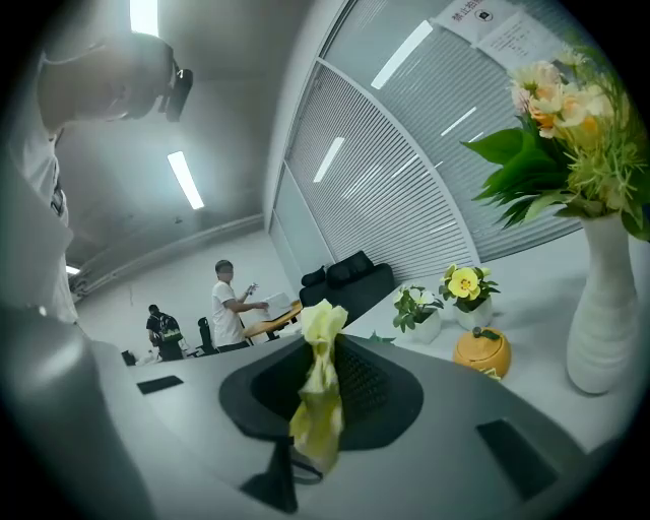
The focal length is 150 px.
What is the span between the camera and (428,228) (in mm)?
662

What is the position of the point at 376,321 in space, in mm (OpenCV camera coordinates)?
(208, 243, 560)

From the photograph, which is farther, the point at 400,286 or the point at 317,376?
the point at 400,286

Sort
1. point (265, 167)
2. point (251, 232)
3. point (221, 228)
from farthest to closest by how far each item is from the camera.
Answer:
1. point (251, 232)
2. point (221, 228)
3. point (265, 167)

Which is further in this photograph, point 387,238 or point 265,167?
point 265,167

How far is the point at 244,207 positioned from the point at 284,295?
2.393 metres

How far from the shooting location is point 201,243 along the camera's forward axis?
299.6 centimetres

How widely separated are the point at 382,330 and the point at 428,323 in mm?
202

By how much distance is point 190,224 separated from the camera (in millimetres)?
2603

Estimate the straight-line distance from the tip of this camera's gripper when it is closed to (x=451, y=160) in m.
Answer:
0.788

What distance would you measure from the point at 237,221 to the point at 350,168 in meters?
3.071

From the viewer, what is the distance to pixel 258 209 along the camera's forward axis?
3.331 m

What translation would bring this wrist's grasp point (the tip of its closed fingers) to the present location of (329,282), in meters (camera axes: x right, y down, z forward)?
(0.053, 0.118, 1.010)

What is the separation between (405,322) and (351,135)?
3.439 feet

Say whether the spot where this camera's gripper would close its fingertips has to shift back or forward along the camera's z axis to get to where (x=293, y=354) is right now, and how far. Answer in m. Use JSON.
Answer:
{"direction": "back", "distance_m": 0.029}

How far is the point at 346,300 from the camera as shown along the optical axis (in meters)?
1.014

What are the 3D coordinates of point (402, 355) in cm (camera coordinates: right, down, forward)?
(4.0, 4.9, 6.6)

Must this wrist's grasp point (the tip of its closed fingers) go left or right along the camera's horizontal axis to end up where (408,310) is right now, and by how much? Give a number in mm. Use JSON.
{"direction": "right", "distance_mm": 200}

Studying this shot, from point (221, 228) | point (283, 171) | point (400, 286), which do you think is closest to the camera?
point (400, 286)

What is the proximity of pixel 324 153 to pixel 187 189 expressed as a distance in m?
2.128

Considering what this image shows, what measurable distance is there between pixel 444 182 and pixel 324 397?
0.799 metres

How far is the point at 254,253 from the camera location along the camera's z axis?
3381 mm

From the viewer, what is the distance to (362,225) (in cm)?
104.1

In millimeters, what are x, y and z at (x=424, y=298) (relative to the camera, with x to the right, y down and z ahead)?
(225, 86, 301)

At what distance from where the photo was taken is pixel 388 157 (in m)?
0.685

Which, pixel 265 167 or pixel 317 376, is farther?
pixel 265 167

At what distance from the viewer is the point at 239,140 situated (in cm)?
171.3
